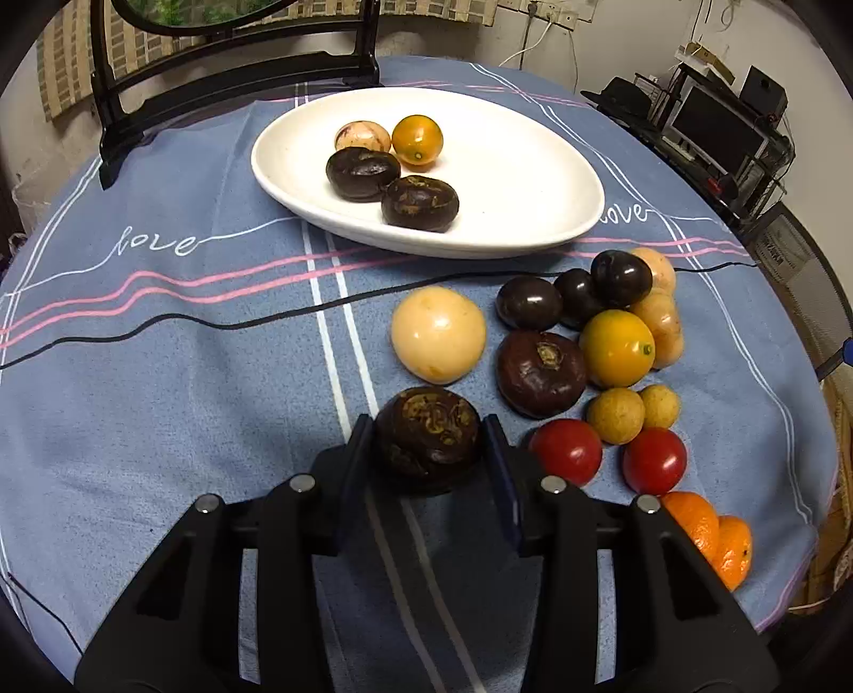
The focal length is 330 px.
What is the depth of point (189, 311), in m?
0.134
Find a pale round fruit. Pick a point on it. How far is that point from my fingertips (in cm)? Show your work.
Where the fingertips would meet: pixel (425, 423), depth ≈ 13.1 cm
Pale round fruit: pixel (437, 335), depth ≈ 12.1 cm
Ahead = object depth − fingertip depth = 12.1 − 13.1 = -1.0 cm
Right of the fingertips ≈ 0.5 cm
Down from the fingertips ≈ -3.6 cm
Total distance = √(ahead² + right² + down²) = √((-1.0)² + 0.5² + (-3.6)²) = 3.8 cm
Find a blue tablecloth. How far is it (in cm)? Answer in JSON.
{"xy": [160, 373], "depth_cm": 11.5}
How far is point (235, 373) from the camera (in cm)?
12.6
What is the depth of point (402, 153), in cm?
20.2
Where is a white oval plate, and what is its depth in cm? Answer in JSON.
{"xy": [533, 160], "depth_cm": 24.6}
